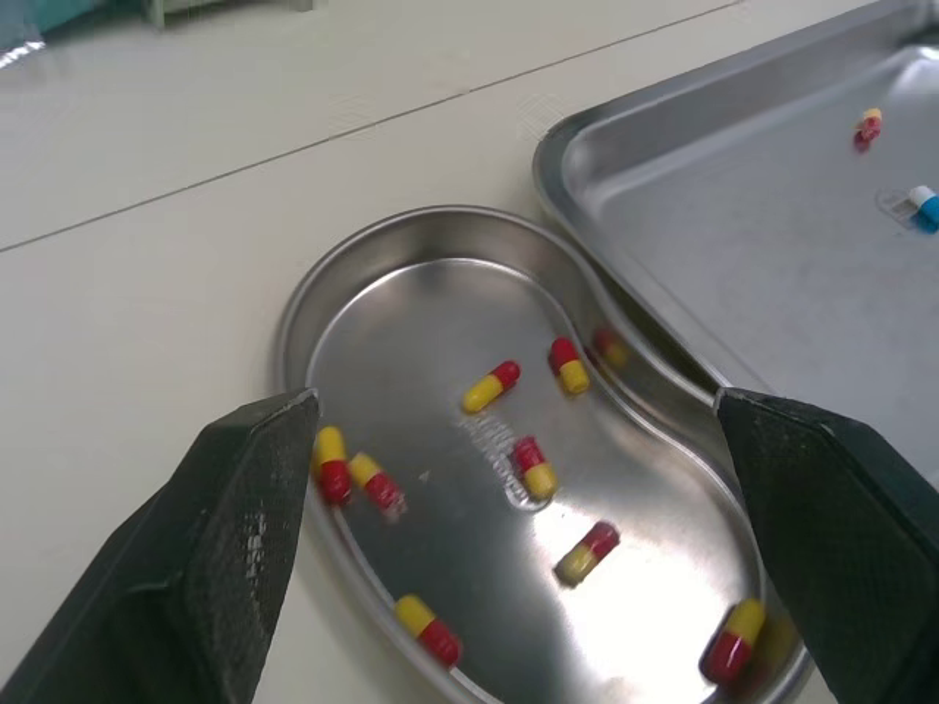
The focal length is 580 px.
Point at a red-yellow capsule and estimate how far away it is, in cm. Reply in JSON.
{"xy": [418, 619], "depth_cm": 14.8}
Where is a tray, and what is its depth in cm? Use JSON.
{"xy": [437, 294], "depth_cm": 21.6}
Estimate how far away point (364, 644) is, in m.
0.150
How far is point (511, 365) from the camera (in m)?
0.197
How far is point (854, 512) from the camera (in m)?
0.067
